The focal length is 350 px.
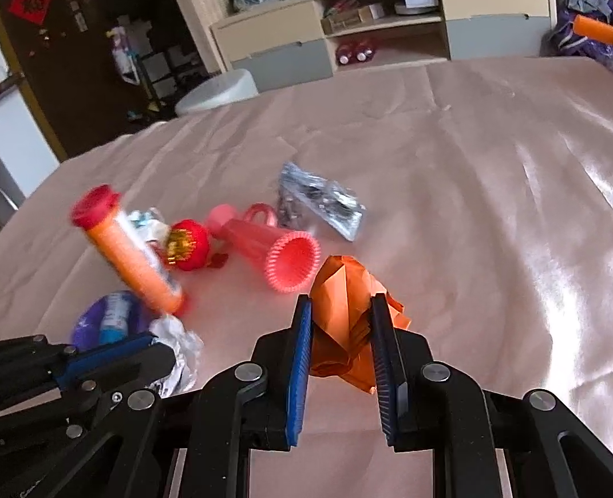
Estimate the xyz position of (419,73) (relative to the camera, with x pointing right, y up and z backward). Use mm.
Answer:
(138, 216, -381)

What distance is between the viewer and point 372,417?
139 mm

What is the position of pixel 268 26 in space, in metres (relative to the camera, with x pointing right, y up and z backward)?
(-0.178, 0.912, -1.249)

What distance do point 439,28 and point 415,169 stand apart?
1368 millimetres

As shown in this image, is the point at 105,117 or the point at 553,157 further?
the point at 105,117

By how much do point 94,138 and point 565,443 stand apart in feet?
8.008

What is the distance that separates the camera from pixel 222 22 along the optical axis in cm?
126.4

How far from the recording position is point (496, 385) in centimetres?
12.8

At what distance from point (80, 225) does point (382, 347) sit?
0.538 feet

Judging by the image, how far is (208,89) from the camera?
1.238m

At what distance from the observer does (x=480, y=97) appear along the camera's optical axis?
0.298 metres

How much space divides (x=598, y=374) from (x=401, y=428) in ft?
0.384

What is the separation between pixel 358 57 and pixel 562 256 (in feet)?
4.741

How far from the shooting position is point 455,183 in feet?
0.738

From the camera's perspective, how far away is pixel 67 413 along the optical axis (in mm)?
98

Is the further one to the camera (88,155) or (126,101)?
(126,101)

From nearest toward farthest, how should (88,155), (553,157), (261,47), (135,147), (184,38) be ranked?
(553,157), (135,147), (88,155), (261,47), (184,38)

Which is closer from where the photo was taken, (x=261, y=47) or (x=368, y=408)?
(x=368, y=408)

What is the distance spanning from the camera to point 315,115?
0.370 m

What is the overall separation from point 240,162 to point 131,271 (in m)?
0.189

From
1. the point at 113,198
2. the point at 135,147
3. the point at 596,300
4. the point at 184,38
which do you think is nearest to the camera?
the point at 596,300

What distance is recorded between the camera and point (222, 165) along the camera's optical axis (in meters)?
0.351

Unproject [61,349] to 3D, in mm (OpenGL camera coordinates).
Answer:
(-121, -51, -138)
